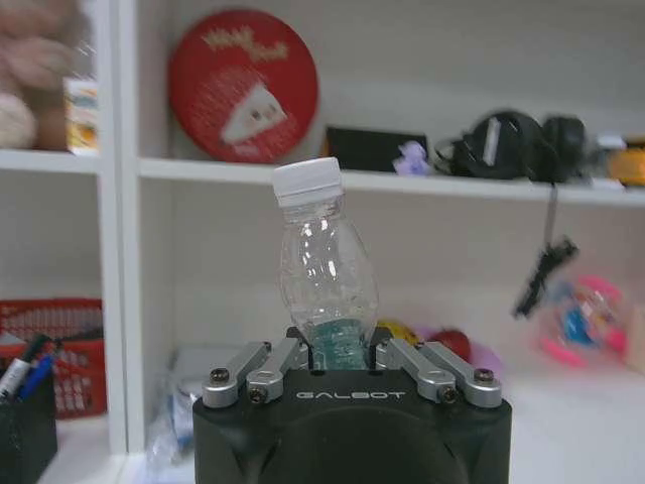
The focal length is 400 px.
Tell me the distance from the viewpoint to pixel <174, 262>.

about 26.3 inches

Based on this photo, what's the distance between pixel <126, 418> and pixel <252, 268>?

about 12.1 inches

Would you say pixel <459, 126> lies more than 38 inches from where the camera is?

no

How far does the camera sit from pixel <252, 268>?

about 27.4 inches

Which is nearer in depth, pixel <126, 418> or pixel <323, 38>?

pixel <126, 418>

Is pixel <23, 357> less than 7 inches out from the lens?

no

